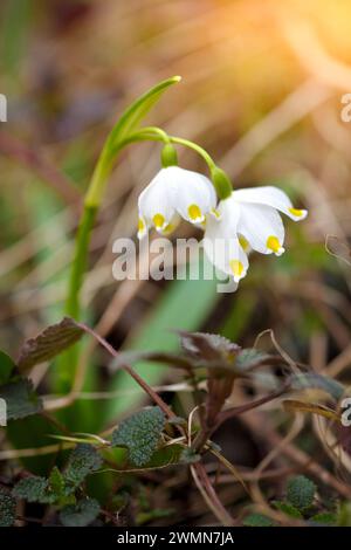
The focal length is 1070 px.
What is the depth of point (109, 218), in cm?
43.2
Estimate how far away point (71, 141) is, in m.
0.47
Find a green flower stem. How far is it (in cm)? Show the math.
Location: (80, 261)
Opposite edges: (70, 316), (89, 206)
Size in pixels = √((89 - 70)² + (316 - 206)²) = 112 px
True size ≈ 2.9 cm
Distance from the camera = focal length × true size / size in pixels = 1070 × 2.9 / 112 = 27.7 cm
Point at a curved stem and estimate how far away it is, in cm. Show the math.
Location: (167, 138)
Opposite edges: (132, 133), (214, 162)
Size in pixels = √((214 - 132)² + (162 - 133)²) = 87 px
True size ≈ 2.1 cm
Distance from the camera = focal length × true size / size in pixels = 1070 × 2.1 / 87 = 25.8 cm
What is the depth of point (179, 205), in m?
0.25
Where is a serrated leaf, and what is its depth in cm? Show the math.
Location: (49, 343)
Opposite edges: (18, 364), (77, 324)
Size in pixels = √((77 - 18)² + (364 - 324)²) = 71 px
True size ≈ 1.7 cm
Distance from the camera = focal length × true size / size in pixels = 1070 × 1.7 / 71 = 25.6 cm
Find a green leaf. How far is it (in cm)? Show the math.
Location: (163, 335)
Opposite edges: (105, 420), (202, 280)
Size in pixels = √((202 - 105)² + (420 - 280)²) = 170 px
True size ≈ 5.5 cm
Distance from the camera = focal length × true size / size in pixels = 1070 × 5.5 / 170 = 34.6 cm
